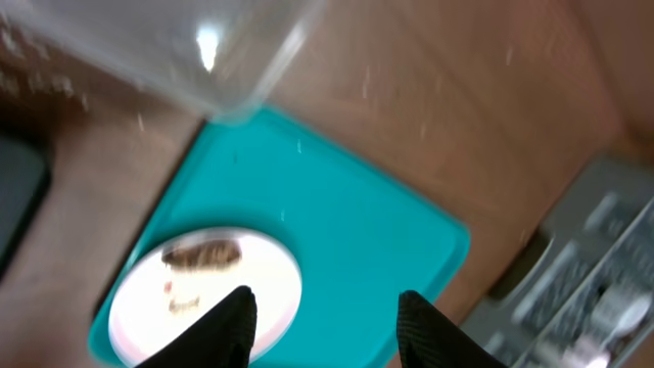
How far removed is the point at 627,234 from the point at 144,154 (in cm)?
64.9

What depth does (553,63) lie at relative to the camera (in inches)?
16.52

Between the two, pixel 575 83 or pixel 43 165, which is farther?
pixel 575 83

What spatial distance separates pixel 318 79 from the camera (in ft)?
1.002

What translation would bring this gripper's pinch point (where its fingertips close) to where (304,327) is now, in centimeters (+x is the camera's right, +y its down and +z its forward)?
(-3.2, 15.1, 33.6)

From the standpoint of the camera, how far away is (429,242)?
463 mm

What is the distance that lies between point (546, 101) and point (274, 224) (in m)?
0.394

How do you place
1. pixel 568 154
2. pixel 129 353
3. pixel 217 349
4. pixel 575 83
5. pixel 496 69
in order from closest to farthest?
pixel 217 349 → pixel 129 353 → pixel 496 69 → pixel 575 83 → pixel 568 154

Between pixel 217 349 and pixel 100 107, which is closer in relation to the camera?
pixel 217 349

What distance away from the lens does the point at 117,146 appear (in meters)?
0.262

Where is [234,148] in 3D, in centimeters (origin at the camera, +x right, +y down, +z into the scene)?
(-8.5, -3.3, 29.6)

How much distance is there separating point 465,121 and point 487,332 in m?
0.386

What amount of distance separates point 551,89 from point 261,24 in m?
0.389

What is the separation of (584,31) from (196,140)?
0.485 m

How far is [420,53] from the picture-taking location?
0.337 m

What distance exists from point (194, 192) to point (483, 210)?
0.395 meters

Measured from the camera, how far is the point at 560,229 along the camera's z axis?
546mm

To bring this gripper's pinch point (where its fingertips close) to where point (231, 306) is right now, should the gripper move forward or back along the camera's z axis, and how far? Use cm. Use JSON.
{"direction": "back", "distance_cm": 1.7}

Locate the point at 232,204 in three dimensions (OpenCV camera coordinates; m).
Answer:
(-0.093, 0.018, 0.318)

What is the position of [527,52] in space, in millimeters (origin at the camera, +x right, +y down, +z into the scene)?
(238, -160, 394)

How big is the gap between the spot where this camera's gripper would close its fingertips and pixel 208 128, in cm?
22.7

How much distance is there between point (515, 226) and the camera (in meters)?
0.537

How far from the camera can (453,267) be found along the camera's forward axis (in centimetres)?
50.4

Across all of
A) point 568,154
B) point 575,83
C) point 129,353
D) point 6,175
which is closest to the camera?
point 6,175

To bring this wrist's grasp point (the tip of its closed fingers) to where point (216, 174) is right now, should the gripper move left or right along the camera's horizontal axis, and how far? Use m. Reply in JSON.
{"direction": "left", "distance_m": 0.101}

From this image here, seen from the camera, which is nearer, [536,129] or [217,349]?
[217,349]

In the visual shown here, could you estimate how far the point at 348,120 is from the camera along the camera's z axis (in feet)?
1.100
